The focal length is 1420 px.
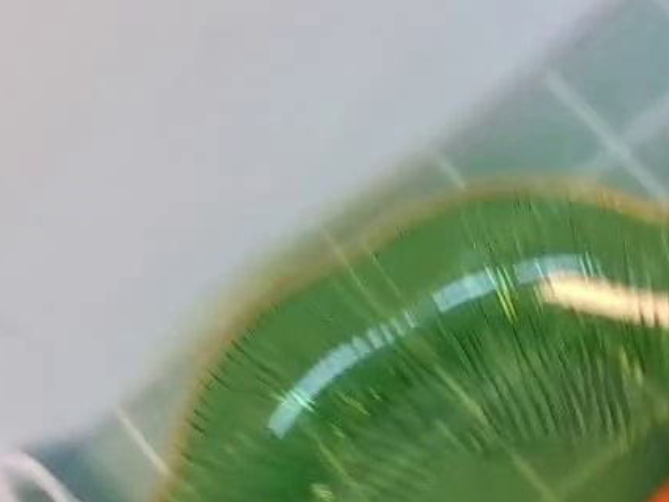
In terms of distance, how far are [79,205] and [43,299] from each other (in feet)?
0.125

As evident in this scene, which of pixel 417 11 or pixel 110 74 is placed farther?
pixel 417 11

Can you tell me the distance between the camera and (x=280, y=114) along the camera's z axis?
1.393 ft

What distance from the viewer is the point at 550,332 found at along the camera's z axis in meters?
0.481

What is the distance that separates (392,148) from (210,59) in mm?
125

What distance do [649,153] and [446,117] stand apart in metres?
0.073

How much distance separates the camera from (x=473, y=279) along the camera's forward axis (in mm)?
479

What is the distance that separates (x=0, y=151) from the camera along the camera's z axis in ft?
1.143

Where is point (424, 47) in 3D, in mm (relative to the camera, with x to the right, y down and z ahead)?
(28, -63, 454)

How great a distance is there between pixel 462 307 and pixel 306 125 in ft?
0.286

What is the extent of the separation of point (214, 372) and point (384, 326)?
59mm

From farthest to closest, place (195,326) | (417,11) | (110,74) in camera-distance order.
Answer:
(195,326) → (417,11) → (110,74)

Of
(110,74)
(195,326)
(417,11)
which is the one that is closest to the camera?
(110,74)

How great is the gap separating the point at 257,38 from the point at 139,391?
15.7 cm

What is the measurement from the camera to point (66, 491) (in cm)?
47.8

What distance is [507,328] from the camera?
481mm

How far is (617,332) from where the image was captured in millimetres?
477

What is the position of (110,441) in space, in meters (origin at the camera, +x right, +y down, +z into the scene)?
(-0.077, 0.066, 0.486)

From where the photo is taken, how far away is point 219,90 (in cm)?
39.3

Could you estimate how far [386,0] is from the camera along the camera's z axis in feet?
1.373

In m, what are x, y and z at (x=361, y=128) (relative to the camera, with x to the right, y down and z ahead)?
(0.008, -0.040, 0.465)

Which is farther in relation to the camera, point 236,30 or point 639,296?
point 639,296

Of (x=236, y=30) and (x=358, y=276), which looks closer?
(x=236, y=30)
